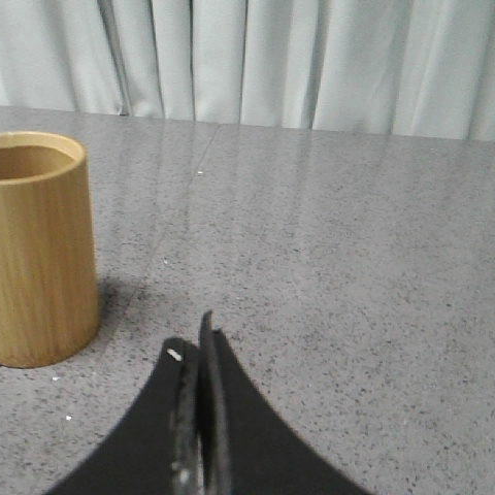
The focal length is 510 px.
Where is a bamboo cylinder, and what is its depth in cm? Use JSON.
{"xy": [17, 186], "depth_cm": 26.4}
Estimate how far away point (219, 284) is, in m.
0.41
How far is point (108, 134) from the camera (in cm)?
72.1
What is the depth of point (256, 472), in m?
0.07
